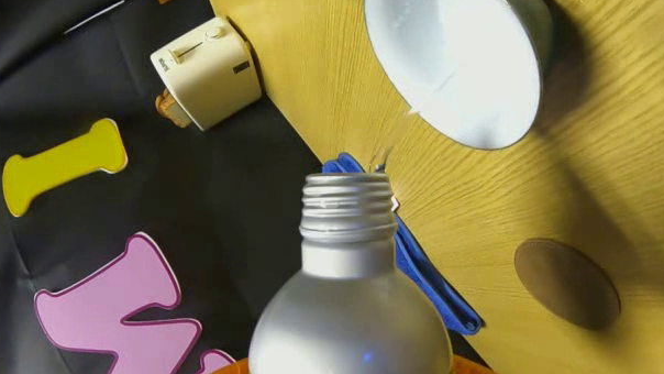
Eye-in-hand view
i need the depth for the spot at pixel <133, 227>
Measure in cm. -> 54.1
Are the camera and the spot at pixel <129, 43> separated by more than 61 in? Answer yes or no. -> no
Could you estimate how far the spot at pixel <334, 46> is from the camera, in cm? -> 31.3
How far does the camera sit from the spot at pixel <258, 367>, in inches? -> 3.4
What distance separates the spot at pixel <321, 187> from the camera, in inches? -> 3.7
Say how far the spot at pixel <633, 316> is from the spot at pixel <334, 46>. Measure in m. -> 0.361
